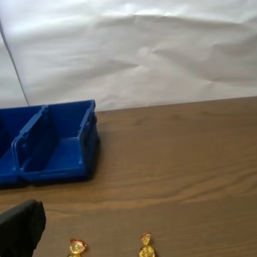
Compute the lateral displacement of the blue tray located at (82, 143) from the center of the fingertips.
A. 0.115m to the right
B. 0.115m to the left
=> B
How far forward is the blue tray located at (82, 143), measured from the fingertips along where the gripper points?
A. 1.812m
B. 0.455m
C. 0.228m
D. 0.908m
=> C
